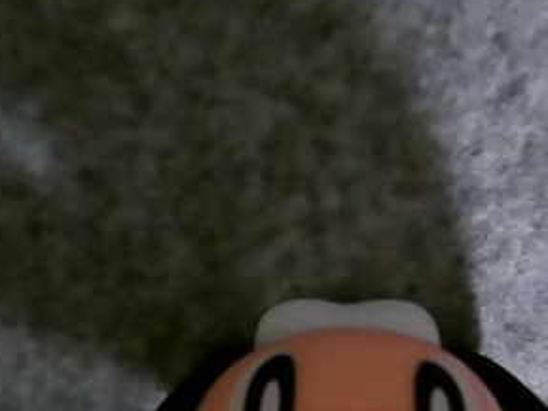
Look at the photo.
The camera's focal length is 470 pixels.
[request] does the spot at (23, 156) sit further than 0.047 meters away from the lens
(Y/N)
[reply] Y
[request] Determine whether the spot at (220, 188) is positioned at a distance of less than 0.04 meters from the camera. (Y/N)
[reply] N
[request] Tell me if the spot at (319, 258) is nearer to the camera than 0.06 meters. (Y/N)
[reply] N
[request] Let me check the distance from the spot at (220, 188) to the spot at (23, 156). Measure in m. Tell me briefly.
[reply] 0.035 meters
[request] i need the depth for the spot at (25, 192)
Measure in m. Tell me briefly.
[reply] Approximately 0.092 meters.
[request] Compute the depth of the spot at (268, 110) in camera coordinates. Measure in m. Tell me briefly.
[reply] Maybe 0.084 meters.
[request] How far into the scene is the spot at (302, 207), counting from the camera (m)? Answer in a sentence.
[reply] It's roughly 0.091 meters from the lens.
